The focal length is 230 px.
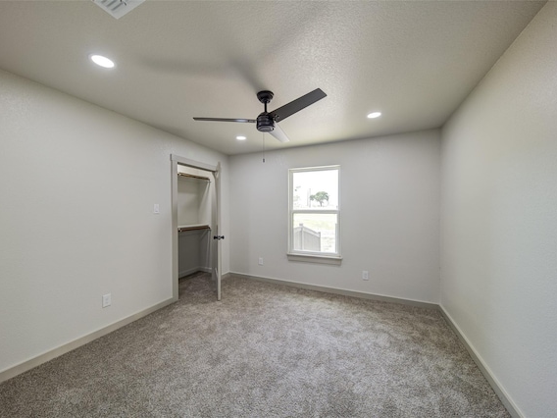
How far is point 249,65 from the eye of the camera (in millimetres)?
1738

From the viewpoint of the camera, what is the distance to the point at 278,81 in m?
1.96

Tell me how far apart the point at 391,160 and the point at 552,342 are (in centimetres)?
253

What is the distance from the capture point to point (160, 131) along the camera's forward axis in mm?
3038

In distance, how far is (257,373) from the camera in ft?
6.24

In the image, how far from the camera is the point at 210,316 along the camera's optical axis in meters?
2.84

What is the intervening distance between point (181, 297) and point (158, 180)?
5.72ft

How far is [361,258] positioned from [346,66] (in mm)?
2653

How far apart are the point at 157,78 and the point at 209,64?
50 cm

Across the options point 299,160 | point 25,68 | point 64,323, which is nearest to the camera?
point 25,68

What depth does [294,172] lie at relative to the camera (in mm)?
4099

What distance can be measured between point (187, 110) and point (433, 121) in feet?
9.47

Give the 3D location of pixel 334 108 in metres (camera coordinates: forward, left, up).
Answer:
(2.52, -0.58, 1.06)

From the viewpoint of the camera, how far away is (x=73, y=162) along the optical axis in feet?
6.97

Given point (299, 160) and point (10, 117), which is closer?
point (10, 117)

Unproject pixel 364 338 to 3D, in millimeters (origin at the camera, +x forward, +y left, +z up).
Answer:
(2478, -872, -1330)

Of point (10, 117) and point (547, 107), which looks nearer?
point (547, 107)

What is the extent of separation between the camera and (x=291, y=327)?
2.66 metres

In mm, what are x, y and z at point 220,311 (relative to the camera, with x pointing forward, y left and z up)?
(2977, 764, -1320)

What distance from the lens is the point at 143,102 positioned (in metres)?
2.27

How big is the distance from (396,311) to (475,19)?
9.77 feet

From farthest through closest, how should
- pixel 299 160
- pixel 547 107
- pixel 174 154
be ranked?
pixel 299 160 → pixel 174 154 → pixel 547 107
